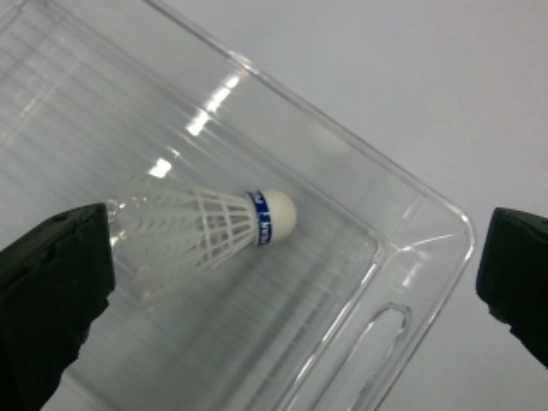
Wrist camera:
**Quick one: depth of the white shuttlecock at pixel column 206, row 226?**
Around 0.184 metres.

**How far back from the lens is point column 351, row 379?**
Around 0.186 metres.

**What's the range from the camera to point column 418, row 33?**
Around 0.217 metres.

